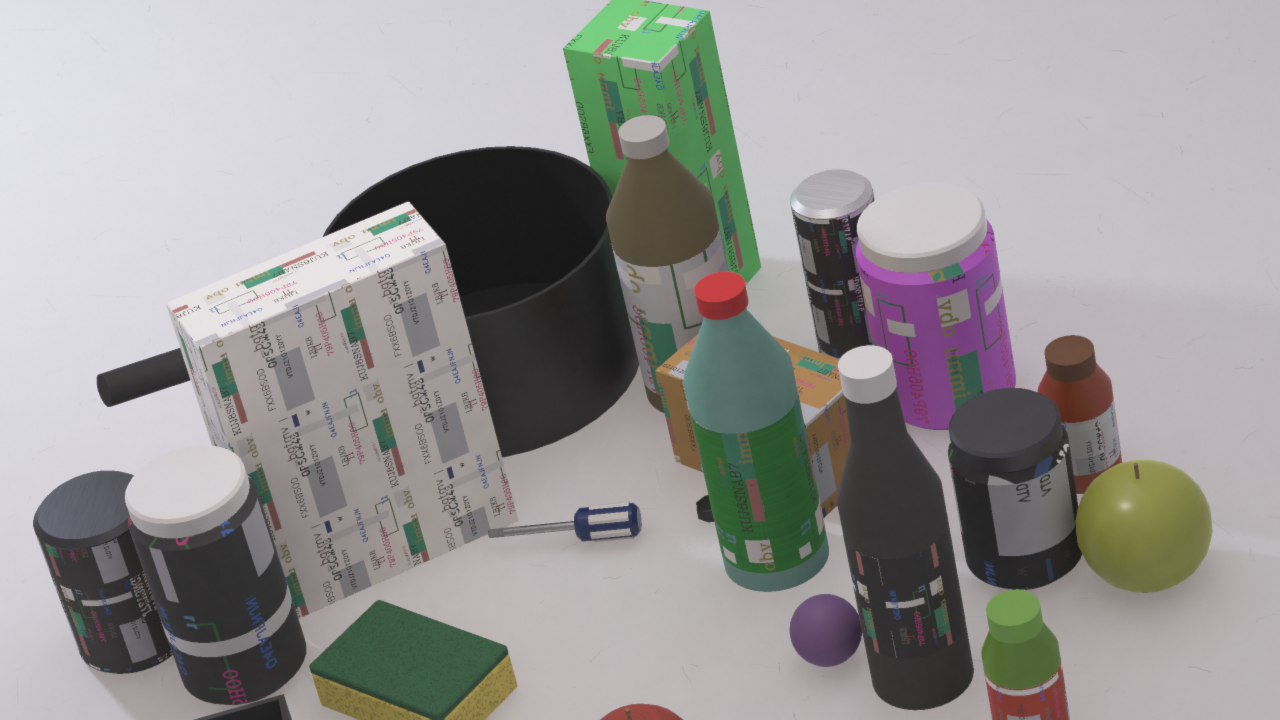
Assess if the ball at (825, 630) is at a larger distance from the camera than the point at (1114, 11). Format: JSON
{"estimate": false}

How much distance separates the camera from the can at (100, 573)? (Unit: cm) Format: JSON
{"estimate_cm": 216}

Estimate how far from the lens the bottle at (752, 444) is. (Unit: cm) Format: JSON
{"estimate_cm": 209}

